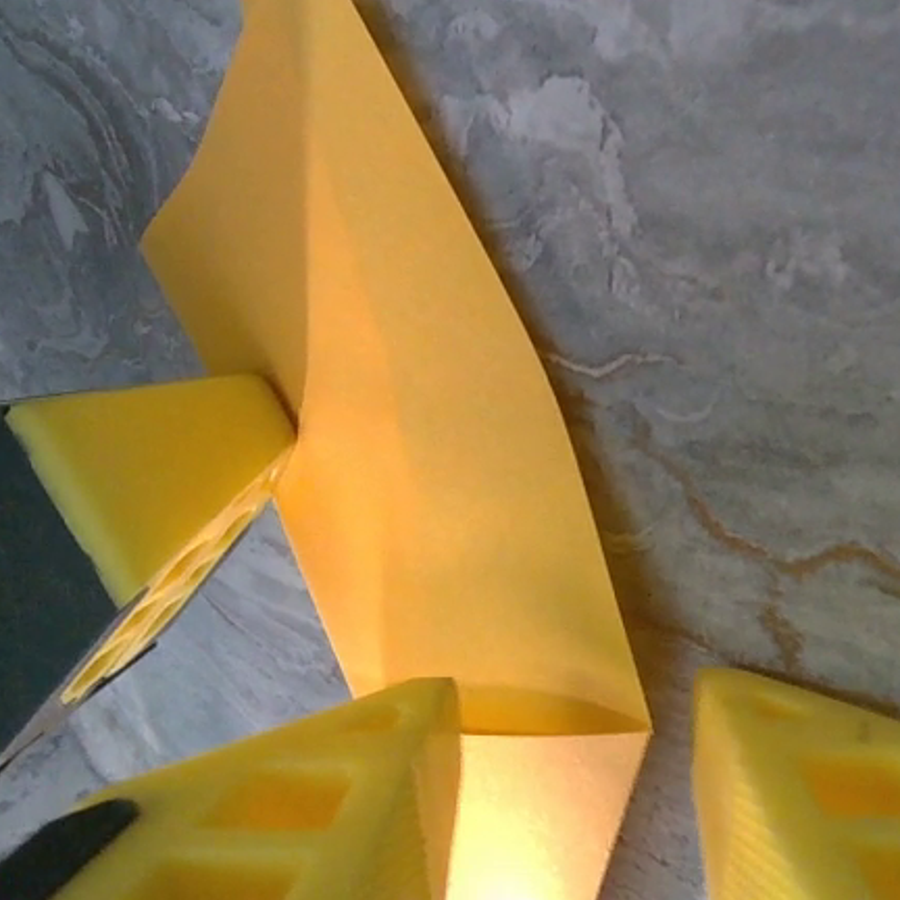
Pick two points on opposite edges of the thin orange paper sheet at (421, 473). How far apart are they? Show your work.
Physical span ≈ 13.3 cm
Edge pixels: (229, 71), (605, 858)
Apparent span = sqrt((605 - 229)^2 + (858 - 71)^2) = 872 px
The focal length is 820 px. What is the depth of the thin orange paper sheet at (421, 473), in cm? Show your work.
Depth = focal length * physical span / apparent span = 820 * 13.3 / 872 = 12.5 cm
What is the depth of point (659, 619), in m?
0.10
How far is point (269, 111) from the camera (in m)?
0.11
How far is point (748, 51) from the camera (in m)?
0.07
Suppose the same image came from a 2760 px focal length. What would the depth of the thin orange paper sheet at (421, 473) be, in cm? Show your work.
Depth = focal length * physical span / apparent span = 2760 * 13.3 / 872 = 42.1 cm
